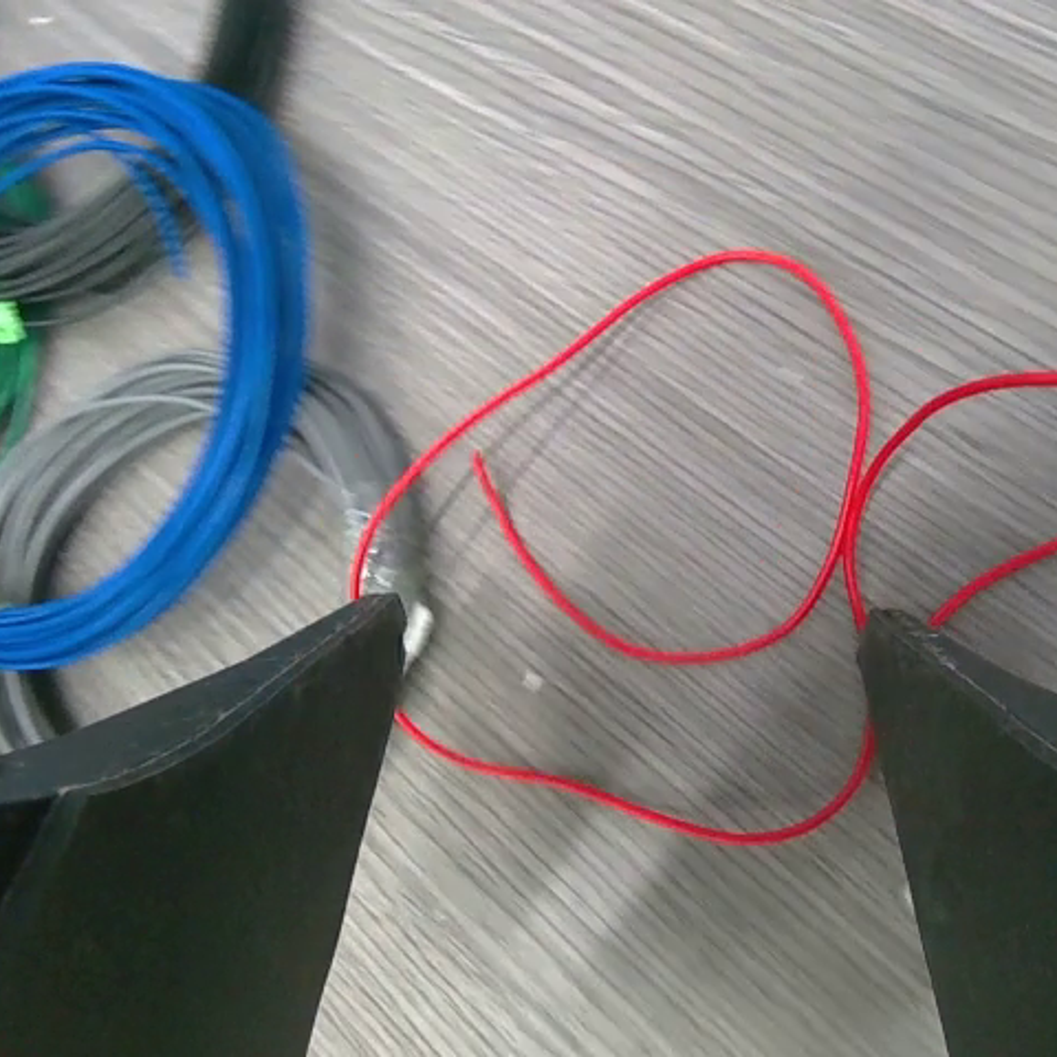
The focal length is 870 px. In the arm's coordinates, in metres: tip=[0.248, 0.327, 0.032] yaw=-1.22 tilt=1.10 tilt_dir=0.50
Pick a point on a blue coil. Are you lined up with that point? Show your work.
Blue coil: pixel (216, 148)
Going straight down, the gripper lands at: (653, 638)
Error right in the picture ≈ -0.084 m
Error up in the picture ≈ 0.100 m
Picture right, in the arm's axes = (cos(yaw), sin(yaw)) = (cos(-1.22), sin(-1.22)) = (0.344, -0.939)
Picture up, in the arm's axes = (-sin(yaw), cos(yaw)) = (0.939, 0.344)
Move = error right * picture right + error up * picture up = -0.084 * (0.344, -0.939) + 0.100 * (0.939, 0.344) = (0.065, 0.113) m
Goal = tip + move = (0.248, 0.327) + (0.065, 0.113) = (0.313, 0.440) m
Distance to move = sqrt(0.065^2 + 0.113^2) = 0.130 m
Lined up (within 0.02 m)? 0.130 >= 0.02, so no
